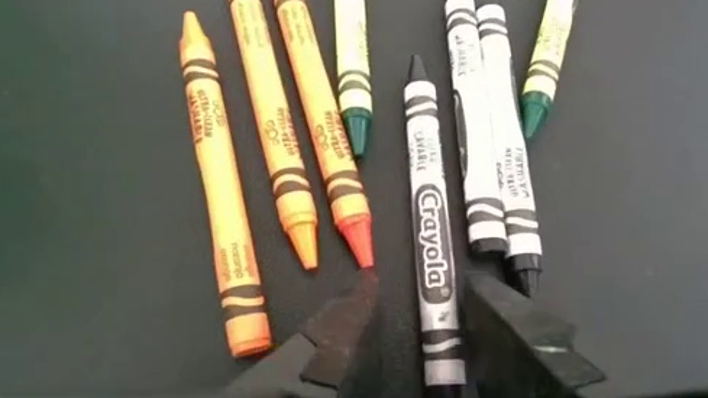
Operator: what is distance of the point at 265,242 to the camera
(in inches) Just the number.
Robot: 4.4
Operator: How much farther from the viewer is the point at 610,116 than the point at 212,346 in inches? Just the number.
Robot: 1.4
Operator: is the point at 459,240 closer than 7 inches to the camera
Robot: yes
Operator: What depth does the camera see the grey crayon @ 426,245 at in inches? Just the number.
Robot: 4.3
Operator: Need the farther of the point at 660,89 and the point at 335,130 from the camera.
Robot: point at 660,89
